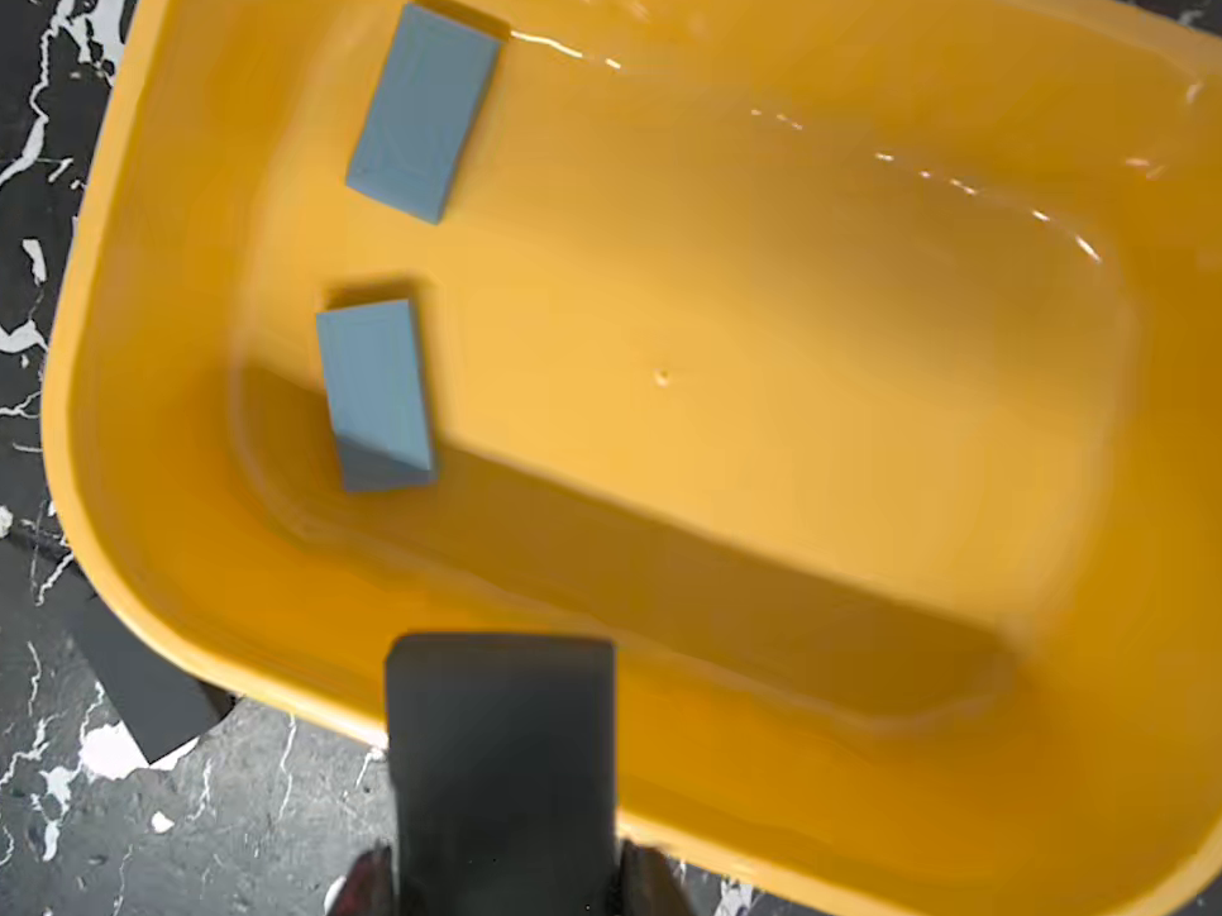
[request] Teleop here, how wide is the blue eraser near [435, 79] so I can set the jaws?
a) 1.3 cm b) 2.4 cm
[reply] b
